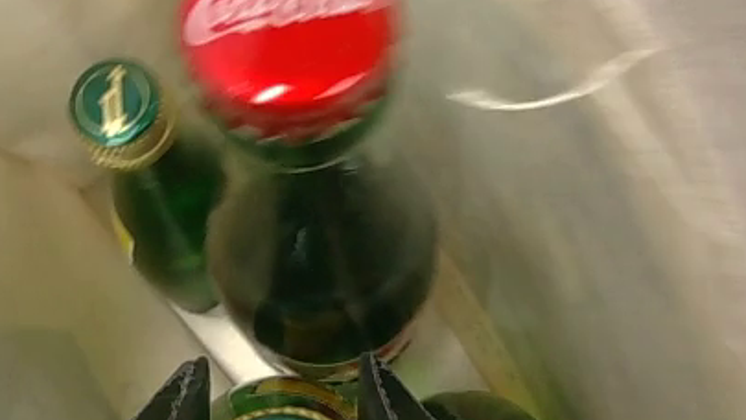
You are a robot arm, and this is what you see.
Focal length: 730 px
- From the Perrier bottle at x=166, y=175, how far is the red Coca-Cola cap at x=290, y=19? Round it.
- Approx. 14cm.
- Can you tell me whether the Perrier bottle at x=166, y=175 or the red Coca-Cola cap at x=290, y=19 is closer to the camera?
- The red Coca-Cola cap.
- What's the range from the camera to the gold-marked cap at x=122, y=115? Round it.
- Approx. 19cm.
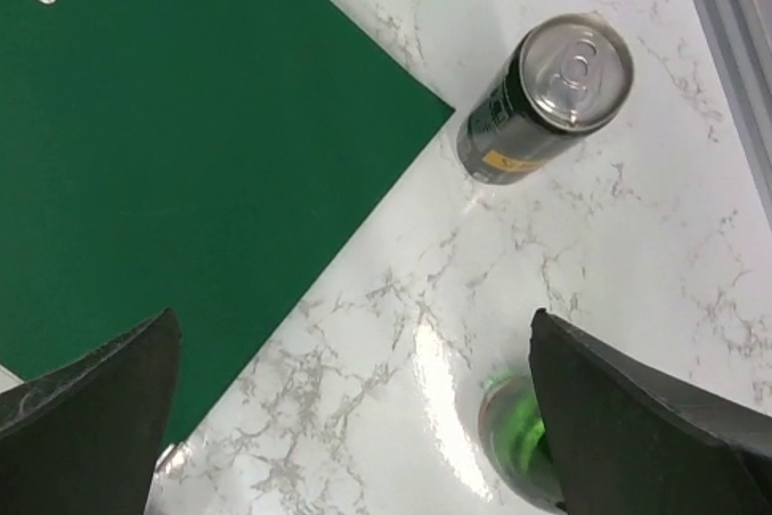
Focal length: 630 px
- What's the range from the camera to the can at x=562, y=88? Round it.
- Approx. 28cm.
